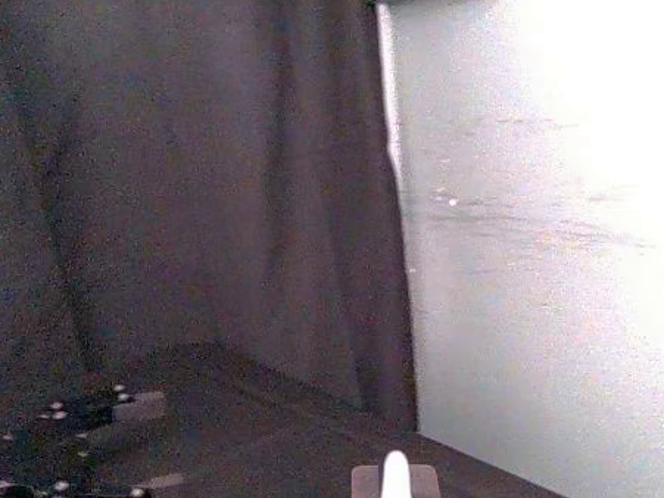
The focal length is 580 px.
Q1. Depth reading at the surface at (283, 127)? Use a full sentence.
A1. The surface at (283, 127) lies at roughly 34.4 in from the camera.

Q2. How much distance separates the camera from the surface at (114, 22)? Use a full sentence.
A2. Along the camera's viewing axis, the surface at (114, 22) is 30.1 in out.

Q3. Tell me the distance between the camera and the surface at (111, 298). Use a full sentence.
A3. Looking through the camera, the surface at (111, 298) is about 33.0 in away.

